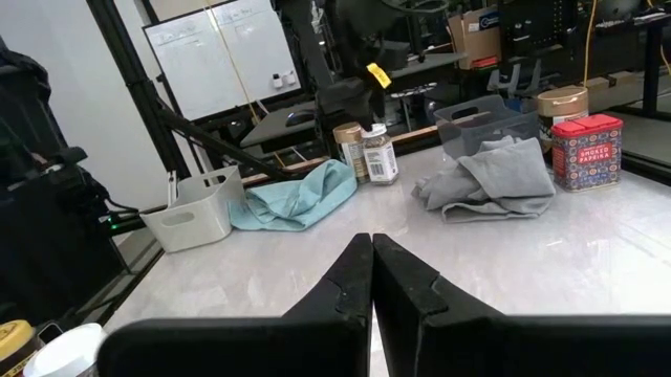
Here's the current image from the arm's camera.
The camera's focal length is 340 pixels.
(1) For the tan lid located at (17, 331), what's the left/right correction for the gripper?
1) right 10.3in 2) left 10.3in
Solution: 2
(2) I'd like to know the vertical offset, gripper frame, from my fingers' line to the tan lid located at (17, 331).
1) up 5.5in 2) down 5.5in
Solution: 2
(3) How far ahead of the fingertips, in the direction they point, is the tan lid located at (17, 331)?
1) 4.4in 2) 2.6in
Solution: 1
